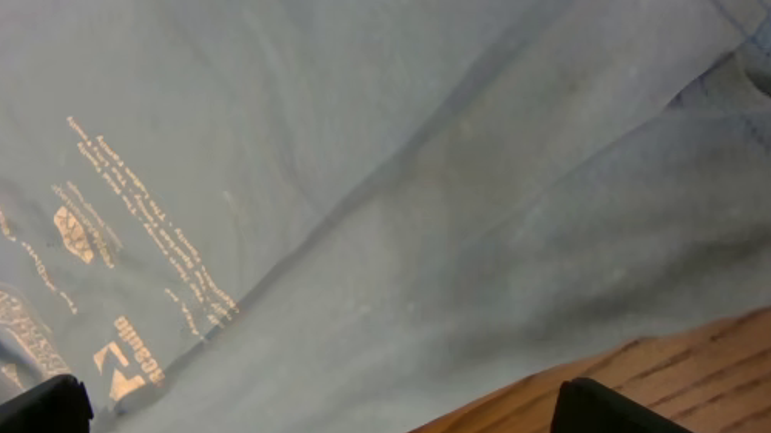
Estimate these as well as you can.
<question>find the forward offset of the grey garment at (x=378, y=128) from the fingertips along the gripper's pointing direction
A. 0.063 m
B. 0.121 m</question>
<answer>B.</answer>
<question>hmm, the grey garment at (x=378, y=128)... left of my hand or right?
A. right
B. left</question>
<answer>A.</answer>
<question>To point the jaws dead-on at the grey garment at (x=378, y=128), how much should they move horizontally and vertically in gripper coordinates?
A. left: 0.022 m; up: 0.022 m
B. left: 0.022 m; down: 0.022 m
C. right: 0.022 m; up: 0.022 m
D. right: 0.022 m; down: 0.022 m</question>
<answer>C.</answer>
